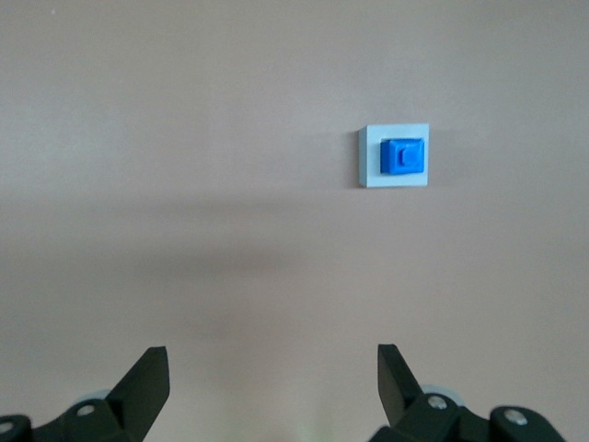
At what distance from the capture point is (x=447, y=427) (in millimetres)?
85

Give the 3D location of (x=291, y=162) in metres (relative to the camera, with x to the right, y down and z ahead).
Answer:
(-0.012, -0.100, 0.600)

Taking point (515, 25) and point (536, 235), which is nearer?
point (515, 25)

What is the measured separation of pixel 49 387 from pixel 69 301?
185 millimetres

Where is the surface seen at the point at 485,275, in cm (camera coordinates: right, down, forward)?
(33.2, 9.6, 62.6)

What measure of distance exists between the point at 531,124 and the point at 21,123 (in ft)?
2.808

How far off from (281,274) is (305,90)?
317 mm

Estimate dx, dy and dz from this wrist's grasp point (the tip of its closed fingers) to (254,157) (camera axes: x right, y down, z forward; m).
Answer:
(-0.065, -0.162, 0.445)

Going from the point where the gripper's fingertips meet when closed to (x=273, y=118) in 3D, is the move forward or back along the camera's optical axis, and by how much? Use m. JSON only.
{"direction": "forward", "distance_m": 0.433}

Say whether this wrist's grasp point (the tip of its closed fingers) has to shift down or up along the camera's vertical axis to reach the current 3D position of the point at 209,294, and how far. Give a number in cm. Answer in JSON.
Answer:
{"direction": "down", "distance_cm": 7.8}

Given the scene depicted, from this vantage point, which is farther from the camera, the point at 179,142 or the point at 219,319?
the point at 219,319

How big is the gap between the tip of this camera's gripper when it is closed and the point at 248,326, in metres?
0.522

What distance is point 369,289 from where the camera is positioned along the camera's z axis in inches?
25.00

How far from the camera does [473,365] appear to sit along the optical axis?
0.656m

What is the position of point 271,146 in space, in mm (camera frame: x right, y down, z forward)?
(-46, -125, 596)

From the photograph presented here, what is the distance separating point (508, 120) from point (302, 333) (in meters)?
0.510

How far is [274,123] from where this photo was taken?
59.0cm

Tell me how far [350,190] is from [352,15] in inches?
10.96

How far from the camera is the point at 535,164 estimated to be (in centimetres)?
59.2

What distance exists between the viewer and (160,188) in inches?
24.05

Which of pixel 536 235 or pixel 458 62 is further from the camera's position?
pixel 536 235

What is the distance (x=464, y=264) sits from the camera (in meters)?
0.623

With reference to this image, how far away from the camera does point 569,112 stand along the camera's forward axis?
576mm

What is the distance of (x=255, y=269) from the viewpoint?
0.633m

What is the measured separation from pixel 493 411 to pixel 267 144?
535mm
